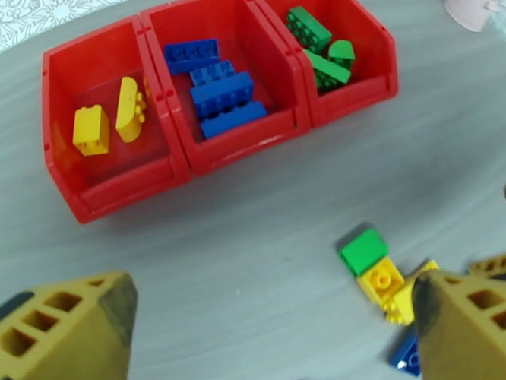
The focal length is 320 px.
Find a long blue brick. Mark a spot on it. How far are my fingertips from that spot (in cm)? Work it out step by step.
Where the fingertips would meet: at (274, 298), depth ~ 9.0 cm
Long blue brick: at (219, 96), depth ~ 31.0 cm
Ahead = object depth - fingertip depth = 31.0 - 9.0 = 22.0 cm
Right of the fingertips ~ -4.9 cm
Down from the fingertips ~ -9.4 cm
Straight-line distance = sqrt(ahead**2 + right**2 + down**2) = sqrt(22.0**2 + (-4.9)**2 + (-9.4)**2) = 24.4 cm
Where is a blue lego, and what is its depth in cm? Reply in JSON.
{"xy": [184, 57], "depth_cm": 35.2}
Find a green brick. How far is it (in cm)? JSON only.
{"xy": [368, 248], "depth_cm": 27.2}
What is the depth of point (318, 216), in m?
0.300
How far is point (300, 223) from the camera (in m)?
0.295
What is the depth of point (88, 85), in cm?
33.3
